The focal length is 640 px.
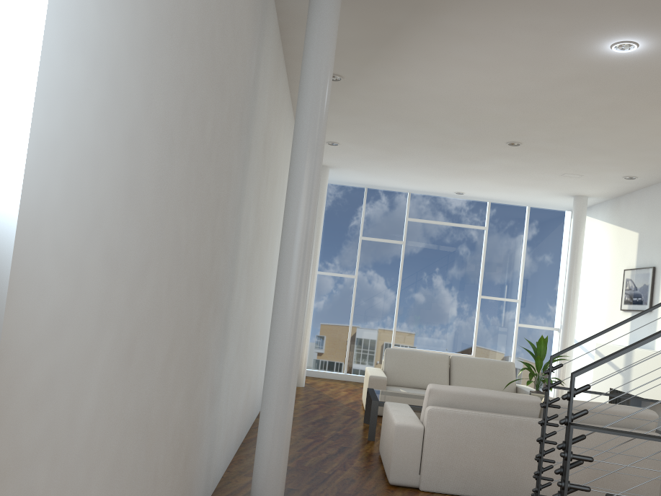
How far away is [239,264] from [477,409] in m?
1.55

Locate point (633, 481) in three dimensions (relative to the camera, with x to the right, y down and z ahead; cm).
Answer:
(162, 125, 337)

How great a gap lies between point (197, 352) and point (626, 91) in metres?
3.07

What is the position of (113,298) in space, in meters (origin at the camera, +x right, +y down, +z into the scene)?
(-0.43, 0.10, 1.27)

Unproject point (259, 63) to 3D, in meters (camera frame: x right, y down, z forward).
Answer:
(-0.32, -0.84, 2.92)

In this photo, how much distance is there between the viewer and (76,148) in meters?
1.02

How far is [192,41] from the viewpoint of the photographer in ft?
5.47

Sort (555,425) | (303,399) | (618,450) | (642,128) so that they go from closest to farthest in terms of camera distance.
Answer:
(555,425) → (618,450) → (642,128) → (303,399)

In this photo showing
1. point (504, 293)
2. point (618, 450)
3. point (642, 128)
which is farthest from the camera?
point (504, 293)

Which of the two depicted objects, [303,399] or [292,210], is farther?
[303,399]

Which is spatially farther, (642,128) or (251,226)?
(642,128)

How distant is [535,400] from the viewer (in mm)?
3468

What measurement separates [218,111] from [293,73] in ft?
7.34

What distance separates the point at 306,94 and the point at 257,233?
0.99 meters

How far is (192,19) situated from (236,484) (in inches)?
90.4

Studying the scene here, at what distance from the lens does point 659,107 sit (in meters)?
4.08

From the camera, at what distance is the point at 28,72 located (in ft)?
2.83

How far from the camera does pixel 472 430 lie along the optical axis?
339 centimetres

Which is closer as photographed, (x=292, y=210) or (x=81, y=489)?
(x=81, y=489)

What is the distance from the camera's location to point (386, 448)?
3.65m

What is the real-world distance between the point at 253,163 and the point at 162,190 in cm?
158

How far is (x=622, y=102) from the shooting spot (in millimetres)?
4061

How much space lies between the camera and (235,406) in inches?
136
